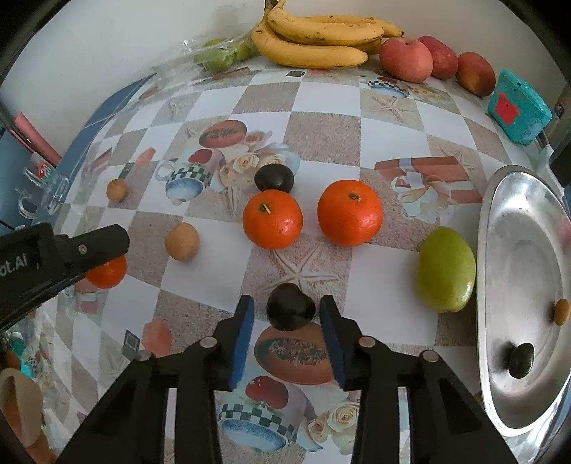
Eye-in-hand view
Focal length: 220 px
* **more distant of the green mango near (446, 270) / the point at (135, 204):** point at (135, 204)
* **which nearer the point at (247, 419) or the point at (185, 187):** point at (247, 419)
* **camera-to-point at (163, 241) distance (inches):** 6.4
